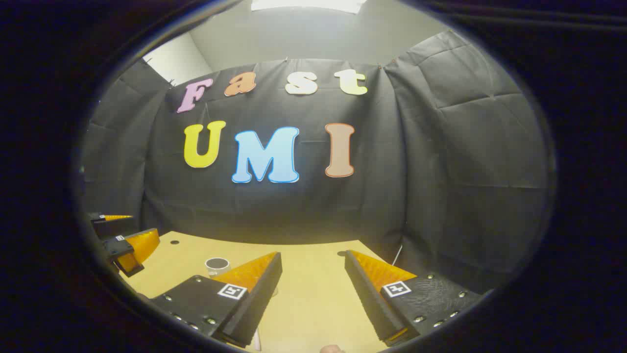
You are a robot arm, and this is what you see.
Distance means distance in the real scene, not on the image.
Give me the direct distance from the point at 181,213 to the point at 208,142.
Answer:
around 49.6 centimetres
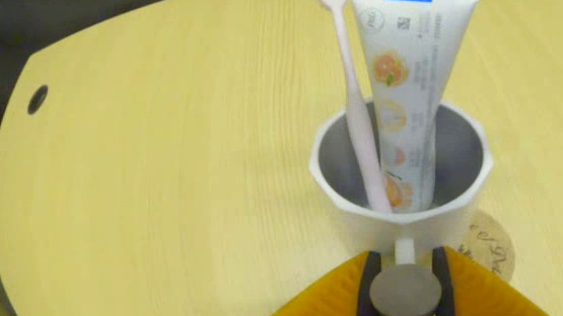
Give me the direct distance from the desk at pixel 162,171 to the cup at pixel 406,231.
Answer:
around 24.3 centimetres
